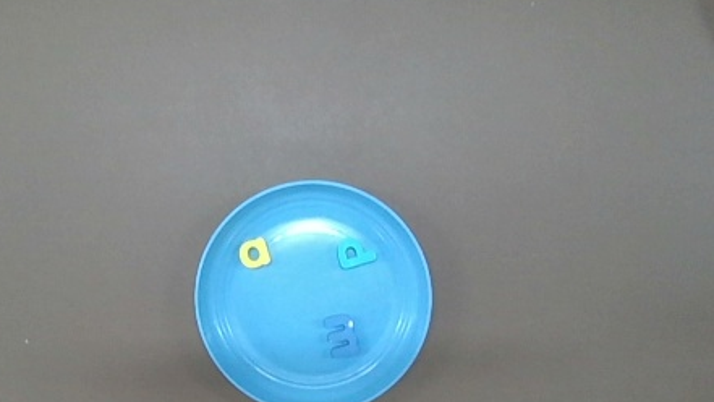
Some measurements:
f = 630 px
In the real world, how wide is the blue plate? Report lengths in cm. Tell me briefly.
roughly 19.8 centimeters
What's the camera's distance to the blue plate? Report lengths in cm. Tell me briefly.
Maybe 54.6 centimeters.
